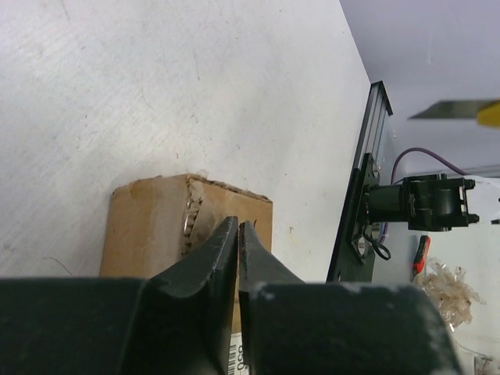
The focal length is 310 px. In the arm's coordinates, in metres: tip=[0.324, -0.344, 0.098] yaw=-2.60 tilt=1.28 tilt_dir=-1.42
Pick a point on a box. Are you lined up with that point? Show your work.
Box: pixel (160, 216)
Where the gripper would land if lowered vertically: (144, 232)
Error right in the image ~ -0.022 m, after correcting for the viewing angle (in raw pixels, the point is right of the landing spot)
Error up in the image ~ 0.005 m
Image right, in the arm's axes = (cos(yaw), sin(yaw)) = (cos(-2.60), sin(-2.60)) = (-0.857, -0.516)
Image up, in the arm's axes = (-sin(yaw), cos(yaw)) = (0.516, -0.857)
Move = error right * image right + error up * image up = -0.022 * (-0.857, -0.516) + 0.005 * (0.516, -0.857) = (0.021, 0.007) m
Goal = tip + move = (0.324, -0.344) + (0.021, 0.007) = (0.345, -0.337) m
Length of the move = sqrt(0.021**2 + 0.007**2) = 0.022 m
Lined up (within 0.02 m)? 0.022 >= 0.02, so no
